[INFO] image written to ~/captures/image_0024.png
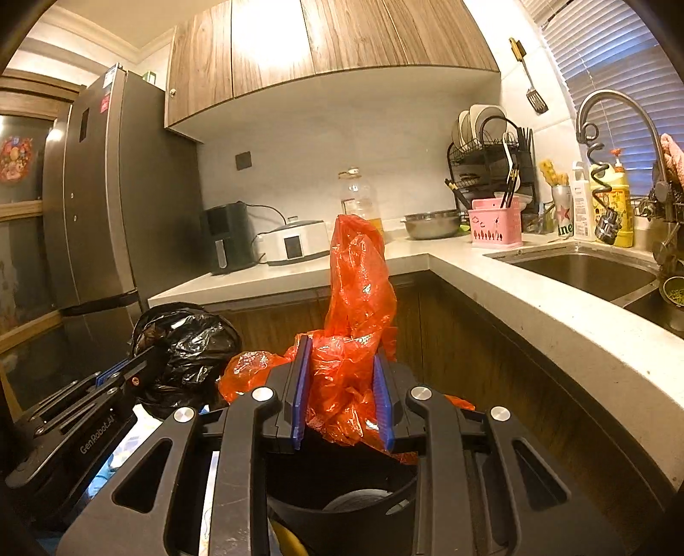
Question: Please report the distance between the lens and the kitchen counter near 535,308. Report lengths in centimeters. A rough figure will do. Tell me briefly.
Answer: Estimated at 24 centimeters.

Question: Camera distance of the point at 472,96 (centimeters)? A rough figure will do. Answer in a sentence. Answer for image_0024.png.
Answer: I'd say 105 centimeters.

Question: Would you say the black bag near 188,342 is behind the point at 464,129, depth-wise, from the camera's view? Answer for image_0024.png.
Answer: no

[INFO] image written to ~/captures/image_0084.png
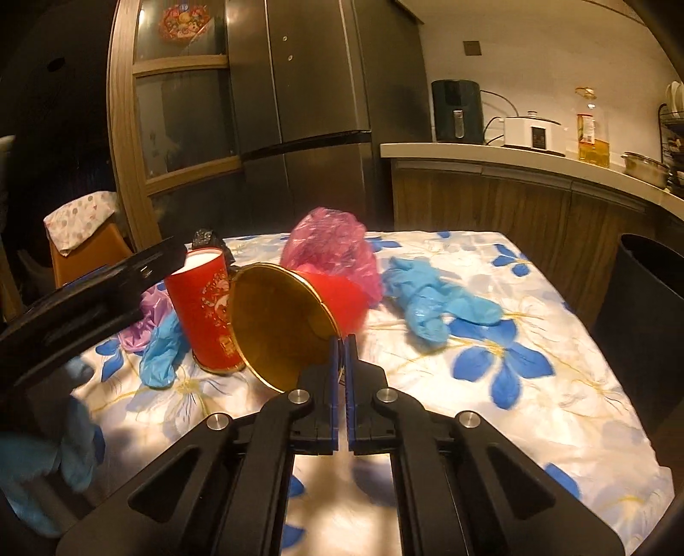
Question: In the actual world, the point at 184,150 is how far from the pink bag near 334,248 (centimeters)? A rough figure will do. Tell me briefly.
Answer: Roughly 122 centimeters.

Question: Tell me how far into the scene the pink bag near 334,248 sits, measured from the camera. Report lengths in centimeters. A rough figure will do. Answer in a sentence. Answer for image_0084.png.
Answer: I'd say 24 centimeters.

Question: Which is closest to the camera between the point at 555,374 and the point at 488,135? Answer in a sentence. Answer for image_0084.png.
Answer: I'd say the point at 555,374.

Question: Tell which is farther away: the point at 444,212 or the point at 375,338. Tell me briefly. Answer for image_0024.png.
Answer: The point at 444,212, I'd say.

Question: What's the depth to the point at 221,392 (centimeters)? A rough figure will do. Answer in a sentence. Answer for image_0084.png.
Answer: The point at 221,392 sits about 17 centimeters away.

